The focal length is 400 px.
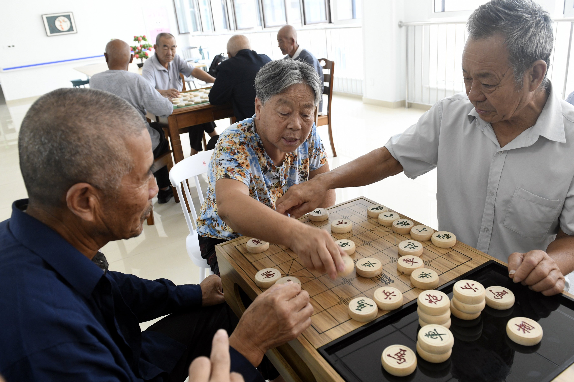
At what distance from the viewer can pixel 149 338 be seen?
4.54 ft

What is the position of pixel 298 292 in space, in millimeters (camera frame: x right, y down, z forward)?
(30, 257, 1006)

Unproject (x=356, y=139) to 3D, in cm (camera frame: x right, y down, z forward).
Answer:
(91, -67, 515)

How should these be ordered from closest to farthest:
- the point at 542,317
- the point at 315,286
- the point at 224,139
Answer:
the point at 542,317 → the point at 315,286 → the point at 224,139

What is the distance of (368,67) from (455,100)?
5400 mm

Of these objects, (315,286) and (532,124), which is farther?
(532,124)

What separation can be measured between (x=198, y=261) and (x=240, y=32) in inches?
375

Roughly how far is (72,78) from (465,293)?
13769 mm

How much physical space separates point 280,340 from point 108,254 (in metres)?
2.63

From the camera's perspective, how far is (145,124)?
1.07m

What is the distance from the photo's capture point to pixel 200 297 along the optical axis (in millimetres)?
1541

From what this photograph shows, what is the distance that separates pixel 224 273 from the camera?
1.38 m

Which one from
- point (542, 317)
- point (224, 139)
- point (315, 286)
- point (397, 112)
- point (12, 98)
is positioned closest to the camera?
point (542, 317)

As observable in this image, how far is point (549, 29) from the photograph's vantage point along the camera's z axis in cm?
122

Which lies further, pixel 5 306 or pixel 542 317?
pixel 542 317

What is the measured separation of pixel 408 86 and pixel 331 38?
7.13 ft

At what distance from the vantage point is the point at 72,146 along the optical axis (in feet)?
2.75

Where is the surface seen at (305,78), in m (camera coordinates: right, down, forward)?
(0.07, -0.43, 1.53)

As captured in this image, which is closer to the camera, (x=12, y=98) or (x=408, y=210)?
(x=408, y=210)

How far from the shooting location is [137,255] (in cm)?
310

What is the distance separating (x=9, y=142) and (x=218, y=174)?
7.12 meters

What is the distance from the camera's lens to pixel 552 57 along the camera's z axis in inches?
177

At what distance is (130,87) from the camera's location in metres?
3.62
